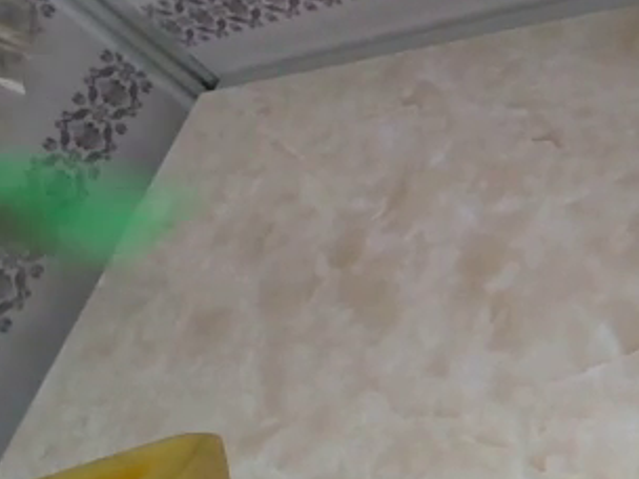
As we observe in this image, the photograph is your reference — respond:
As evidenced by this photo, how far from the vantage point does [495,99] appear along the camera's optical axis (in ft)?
1.998

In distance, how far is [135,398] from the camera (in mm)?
735

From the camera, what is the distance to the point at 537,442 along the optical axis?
17.47 inches

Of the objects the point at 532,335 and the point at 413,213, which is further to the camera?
the point at 413,213

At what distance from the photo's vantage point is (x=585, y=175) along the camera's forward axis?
0.510 m

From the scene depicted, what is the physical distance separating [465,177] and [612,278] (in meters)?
0.158

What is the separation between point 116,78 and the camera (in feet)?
3.164

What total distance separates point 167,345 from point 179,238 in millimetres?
123

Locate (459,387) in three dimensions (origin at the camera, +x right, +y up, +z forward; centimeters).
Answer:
(8.5, -8.9, 49.9)

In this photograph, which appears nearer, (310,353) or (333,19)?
(310,353)

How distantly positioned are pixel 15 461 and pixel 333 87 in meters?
0.444

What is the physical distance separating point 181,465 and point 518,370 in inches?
16.26

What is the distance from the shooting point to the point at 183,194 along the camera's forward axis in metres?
0.868

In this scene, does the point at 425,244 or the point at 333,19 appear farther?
the point at 333,19

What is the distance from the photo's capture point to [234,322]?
693 mm

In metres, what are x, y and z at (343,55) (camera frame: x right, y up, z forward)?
(0.024, 0.182, 0.813)

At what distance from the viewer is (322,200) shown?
0.697m
